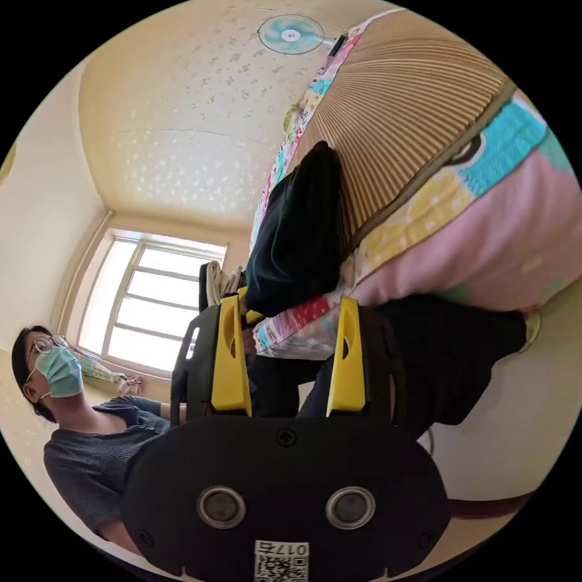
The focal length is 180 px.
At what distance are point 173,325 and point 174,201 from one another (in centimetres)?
162.3

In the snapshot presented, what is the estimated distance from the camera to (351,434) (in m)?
0.042

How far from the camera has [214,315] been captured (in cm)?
9.4

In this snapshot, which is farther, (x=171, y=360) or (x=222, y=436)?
(x=171, y=360)

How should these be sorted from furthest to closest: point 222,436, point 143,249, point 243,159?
point 143,249, point 243,159, point 222,436

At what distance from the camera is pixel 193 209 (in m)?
2.053

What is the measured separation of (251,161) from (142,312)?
87.95 inches

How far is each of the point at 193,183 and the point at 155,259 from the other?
4.100 ft

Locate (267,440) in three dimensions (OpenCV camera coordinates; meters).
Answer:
(-0.007, 0.044, 0.040)

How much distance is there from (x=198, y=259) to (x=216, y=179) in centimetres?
115.1

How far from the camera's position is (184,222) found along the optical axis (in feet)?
7.439

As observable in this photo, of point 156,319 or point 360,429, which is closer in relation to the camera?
point 360,429

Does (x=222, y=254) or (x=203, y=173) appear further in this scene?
(x=222, y=254)

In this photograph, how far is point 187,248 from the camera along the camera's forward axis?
231.1 centimetres

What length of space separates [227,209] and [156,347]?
1979 mm

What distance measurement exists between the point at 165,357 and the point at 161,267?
49.40 inches

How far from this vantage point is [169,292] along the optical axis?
204.2cm

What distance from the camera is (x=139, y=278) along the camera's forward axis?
1969mm

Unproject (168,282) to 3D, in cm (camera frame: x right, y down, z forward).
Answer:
(-167.4, -13.3, 208.9)

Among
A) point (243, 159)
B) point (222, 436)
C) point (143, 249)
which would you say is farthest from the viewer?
point (143, 249)

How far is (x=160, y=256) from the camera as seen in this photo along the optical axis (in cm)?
217.9

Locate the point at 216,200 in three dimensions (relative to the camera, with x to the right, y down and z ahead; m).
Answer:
(-0.924, -1.142, 1.961)

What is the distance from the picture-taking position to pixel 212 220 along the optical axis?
227.4cm
